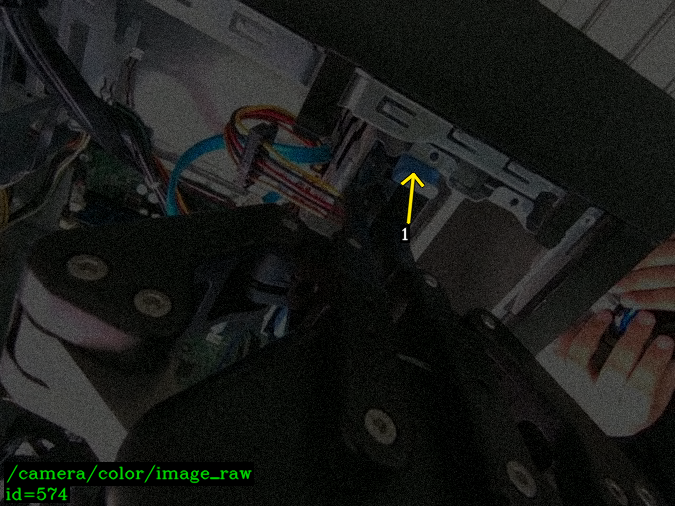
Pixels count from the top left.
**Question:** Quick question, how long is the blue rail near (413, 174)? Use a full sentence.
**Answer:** The longest visible dimension of the blue rail near (413, 174) is 0.016 m.

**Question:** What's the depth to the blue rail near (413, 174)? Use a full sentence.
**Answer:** Along the camera's viewing axis, the blue rail near (413, 174) is 0.143 m out.

